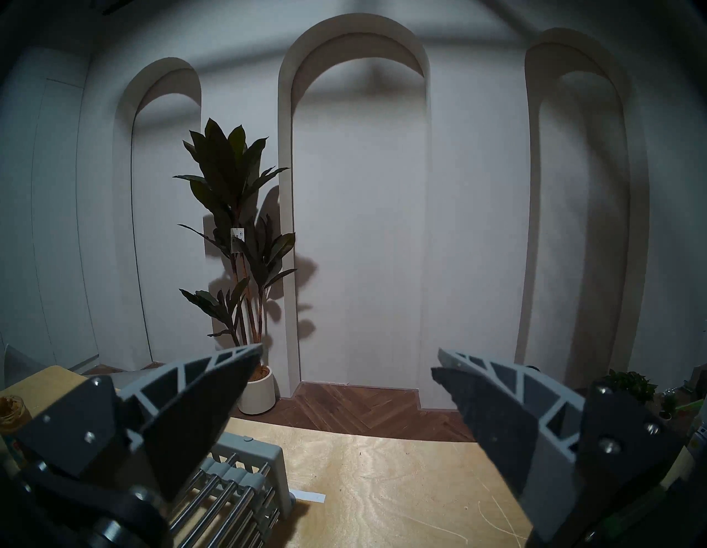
what is distance of the point at (475, 179) to the camera
Report lengths in m. Answer: ~1.28m
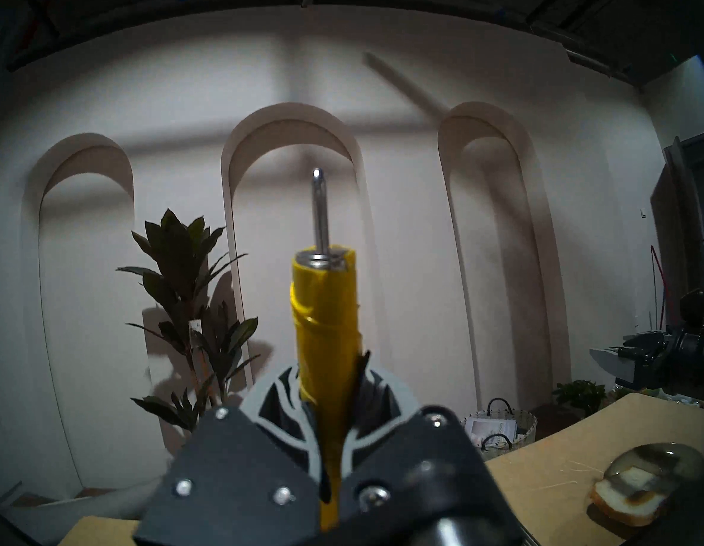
what is distance of the point at (204, 274) to the camera
Report lengths in m. Answer: ~1.38m
